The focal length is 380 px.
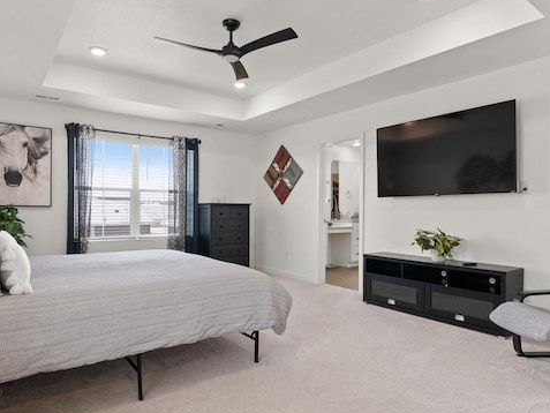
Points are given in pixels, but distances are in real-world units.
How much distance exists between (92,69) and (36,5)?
2032 mm

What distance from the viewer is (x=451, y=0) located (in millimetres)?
3070

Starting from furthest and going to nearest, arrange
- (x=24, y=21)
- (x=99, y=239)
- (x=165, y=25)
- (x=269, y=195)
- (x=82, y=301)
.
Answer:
(x=269, y=195) → (x=99, y=239) → (x=165, y=25) → (x=24, y=21) → (x=82, y=301)

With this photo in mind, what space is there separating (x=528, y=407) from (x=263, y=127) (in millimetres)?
5043

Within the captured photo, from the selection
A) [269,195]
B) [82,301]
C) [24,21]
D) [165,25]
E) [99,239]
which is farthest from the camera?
[269,195]

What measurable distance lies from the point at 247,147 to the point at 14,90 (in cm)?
360

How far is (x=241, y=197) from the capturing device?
6.78 meters

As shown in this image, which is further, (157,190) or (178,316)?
(157,190)

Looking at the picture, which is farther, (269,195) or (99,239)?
(269,195)

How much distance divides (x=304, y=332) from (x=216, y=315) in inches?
47.8

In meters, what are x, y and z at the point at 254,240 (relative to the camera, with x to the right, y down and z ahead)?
(-0.39, 0.62, 6.99)

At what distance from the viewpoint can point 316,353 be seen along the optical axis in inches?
116

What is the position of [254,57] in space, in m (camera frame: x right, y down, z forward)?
(-0.23, -1.59, 4.10)

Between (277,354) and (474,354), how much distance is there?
59.6 inches

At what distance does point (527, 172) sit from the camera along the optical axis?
3.69 metres

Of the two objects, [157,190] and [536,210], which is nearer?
[536,210]

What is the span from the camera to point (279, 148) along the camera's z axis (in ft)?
21.2

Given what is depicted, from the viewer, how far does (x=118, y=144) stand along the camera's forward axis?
5.46m

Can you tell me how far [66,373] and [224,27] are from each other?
299 centimetres

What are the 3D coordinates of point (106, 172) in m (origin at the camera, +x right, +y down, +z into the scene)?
(-2.39, -0.48, 5.35)

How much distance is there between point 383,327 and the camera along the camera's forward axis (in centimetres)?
369

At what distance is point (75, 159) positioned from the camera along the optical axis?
4.97 meters

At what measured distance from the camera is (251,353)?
2.93 m
